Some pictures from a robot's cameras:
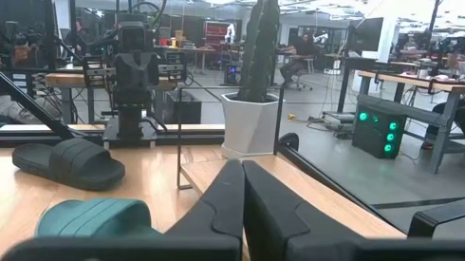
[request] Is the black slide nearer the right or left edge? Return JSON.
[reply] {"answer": "left"}
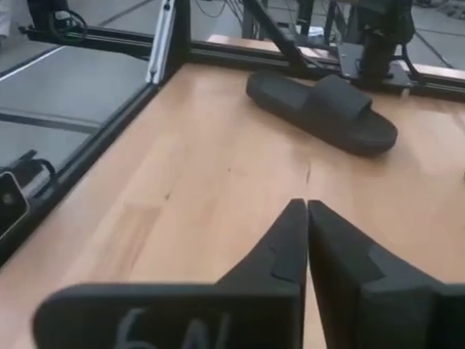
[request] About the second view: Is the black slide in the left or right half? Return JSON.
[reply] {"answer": "right"}
